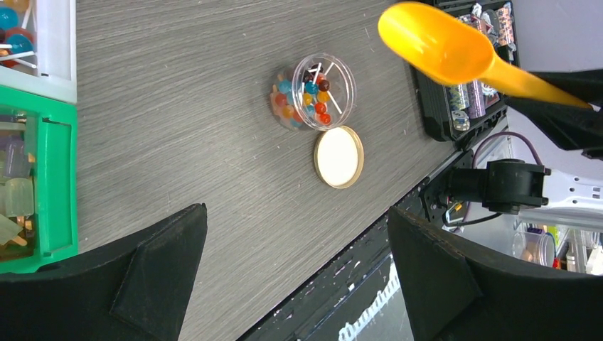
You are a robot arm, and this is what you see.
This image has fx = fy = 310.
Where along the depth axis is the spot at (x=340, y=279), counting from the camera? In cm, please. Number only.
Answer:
43.3
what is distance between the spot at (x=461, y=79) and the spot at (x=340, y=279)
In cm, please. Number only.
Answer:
29.6
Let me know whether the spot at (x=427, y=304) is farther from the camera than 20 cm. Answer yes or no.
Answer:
no
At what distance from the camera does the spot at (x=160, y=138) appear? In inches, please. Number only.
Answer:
11.5
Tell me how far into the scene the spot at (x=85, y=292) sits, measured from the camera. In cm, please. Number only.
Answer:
6.5
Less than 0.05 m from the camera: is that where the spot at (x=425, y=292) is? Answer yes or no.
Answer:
no
